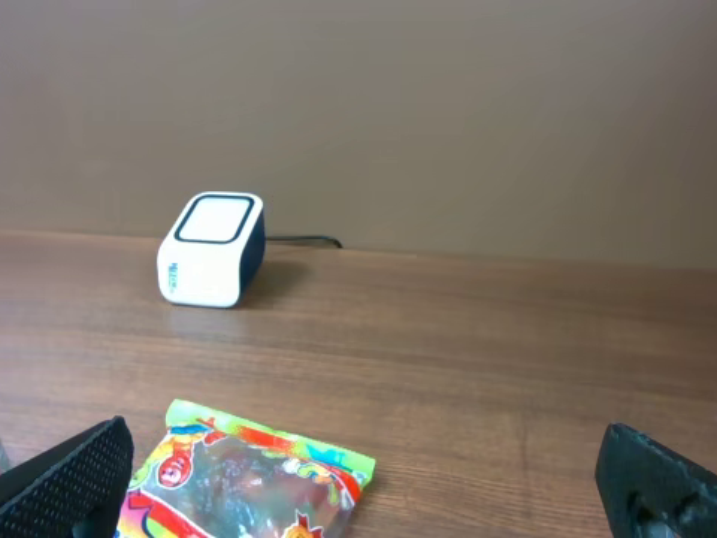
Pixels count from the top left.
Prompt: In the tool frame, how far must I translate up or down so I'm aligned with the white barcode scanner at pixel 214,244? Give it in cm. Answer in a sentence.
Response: In gripper coordinates, the vertical correction needed to align with the white barcode scanner at pixel 214,244 is 11.2 cm down.

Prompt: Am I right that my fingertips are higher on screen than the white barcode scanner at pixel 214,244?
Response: No.

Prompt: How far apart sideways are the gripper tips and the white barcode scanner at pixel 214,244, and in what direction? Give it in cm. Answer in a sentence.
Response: The left-right offset of the white barcode scanner at pixel 214,244 with respect to the end effector is 15.5 cm to the left.

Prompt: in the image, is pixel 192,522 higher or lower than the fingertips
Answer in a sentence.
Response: In the image, pixel 192,522 appears lower than the fingertips.

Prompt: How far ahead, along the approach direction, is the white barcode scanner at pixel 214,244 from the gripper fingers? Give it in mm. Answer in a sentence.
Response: The axial distance from the jaws to the white barcode scanner at pixel 214,244 is 384 mm.

